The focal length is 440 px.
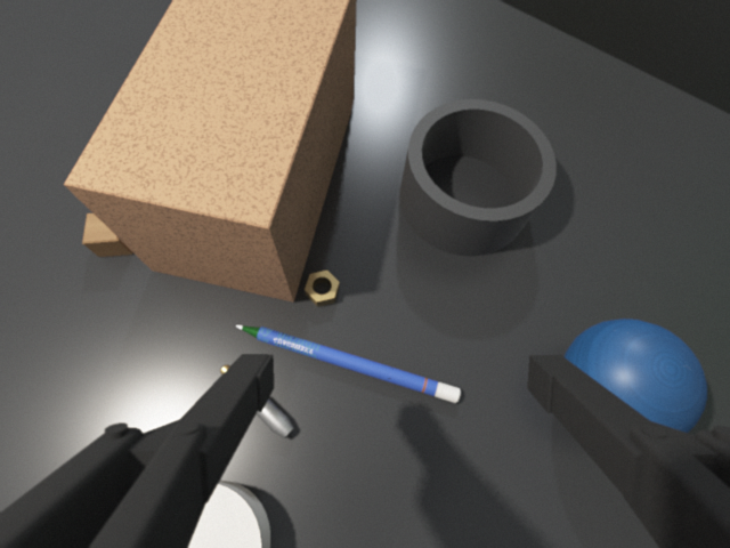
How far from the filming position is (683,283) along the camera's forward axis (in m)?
0.296

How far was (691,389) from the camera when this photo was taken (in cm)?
20.3

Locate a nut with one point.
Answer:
[322,279]

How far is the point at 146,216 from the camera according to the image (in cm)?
20.7

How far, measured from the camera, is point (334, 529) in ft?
0.758

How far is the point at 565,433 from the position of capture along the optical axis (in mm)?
255

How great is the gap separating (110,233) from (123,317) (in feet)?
0.174

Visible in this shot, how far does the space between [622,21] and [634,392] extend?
1571 millimetres

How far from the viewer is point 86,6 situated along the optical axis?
37.8cm

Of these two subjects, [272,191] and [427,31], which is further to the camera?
[427,31]

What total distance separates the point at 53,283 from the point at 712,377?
0.420 meters

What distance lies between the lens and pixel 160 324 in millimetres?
271

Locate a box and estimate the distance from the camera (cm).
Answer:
(226, 140), 20.7 cm

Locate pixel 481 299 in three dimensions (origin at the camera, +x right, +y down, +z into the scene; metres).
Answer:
(0.077, 0.017, 0.286)

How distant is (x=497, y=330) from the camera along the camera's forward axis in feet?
0.912

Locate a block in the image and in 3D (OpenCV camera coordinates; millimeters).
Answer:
(103, 239), at (-161, -21, 268)

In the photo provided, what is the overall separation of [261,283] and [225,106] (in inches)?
3.90

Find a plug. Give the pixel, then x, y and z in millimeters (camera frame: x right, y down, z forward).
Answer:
(272, 416), at (-52, 79, 242)

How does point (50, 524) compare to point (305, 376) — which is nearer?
point (50, 524)

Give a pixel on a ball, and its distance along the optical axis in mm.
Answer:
[643,370], 205 mm

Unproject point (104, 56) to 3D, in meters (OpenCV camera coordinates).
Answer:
(-0.213, -0.178, 0.356)

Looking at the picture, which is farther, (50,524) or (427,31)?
(427,31)

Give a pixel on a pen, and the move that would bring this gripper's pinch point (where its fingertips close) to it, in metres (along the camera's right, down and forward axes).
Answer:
(354, 363), offset (-0.018, 0.020, 0.110)
